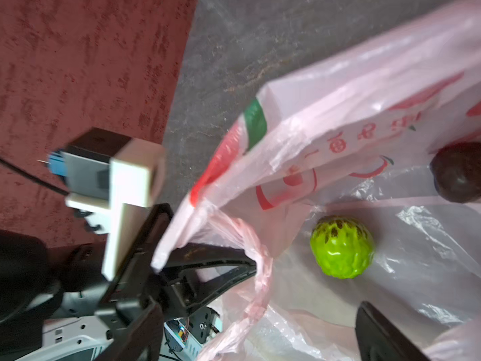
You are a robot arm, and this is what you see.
Would the bumpy green fruit at (343, 251) remain out ahead of the end effector after it moves 30 cm forward?
A. Yes B. No
B. No
aim check on the bumpy green fruit at (343, 251), tolerance 5 cm
A. Yes B. No
B. No
Is the fingertip distance to the dark brown fruit at (469, 172) shorter than 30 cm?
A. Yes B. No
A. Yes
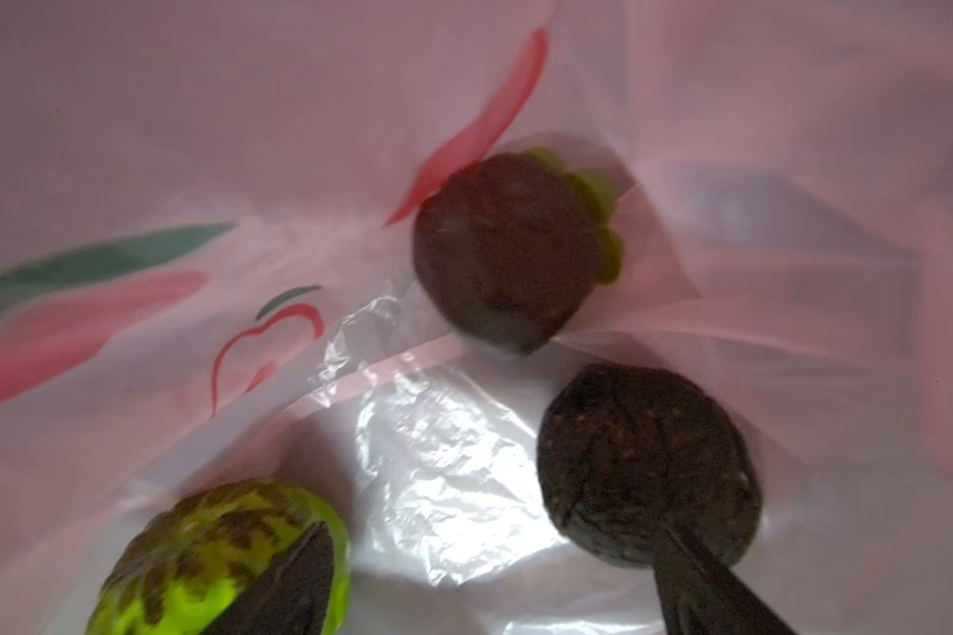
Would the plastic bag at (124, 109) remain out ahead of the end effector after it moves 30 cm forward?
A. No B. Yes
A. No
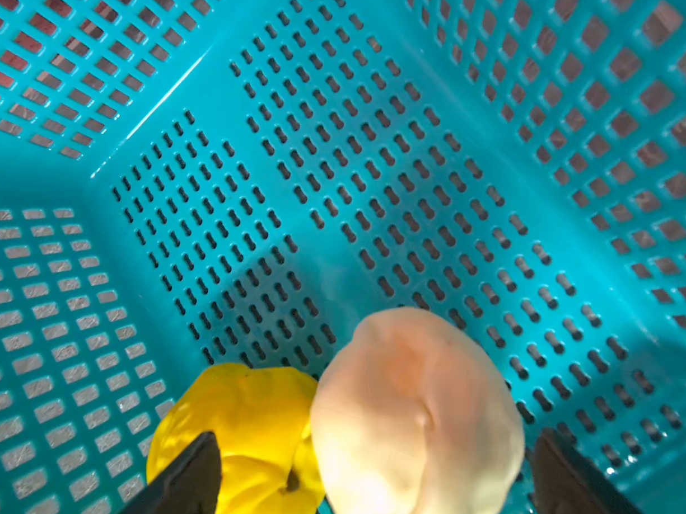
Would the yellow fruit at (247, 437) remain out ahead of the end effector after it moves 1 cm forward?
A. Yes B. No
A. Yes
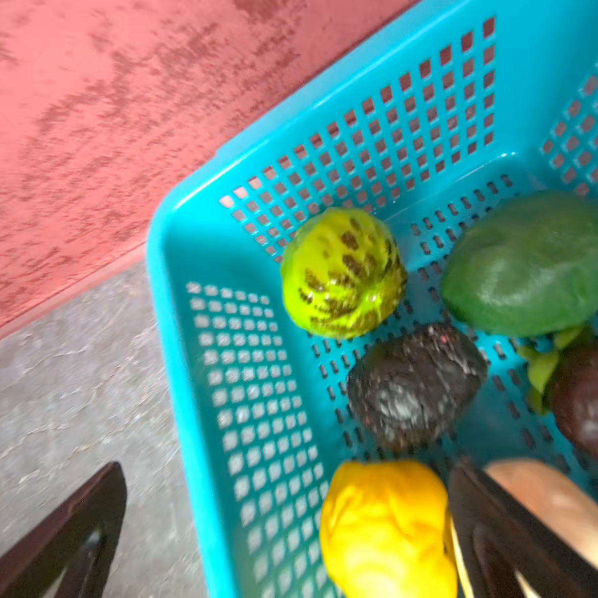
Would the teal basket at (168, 322) remain out ahead of the end effector after it moves 20 cm forward?
A. No B. Yes
A. No
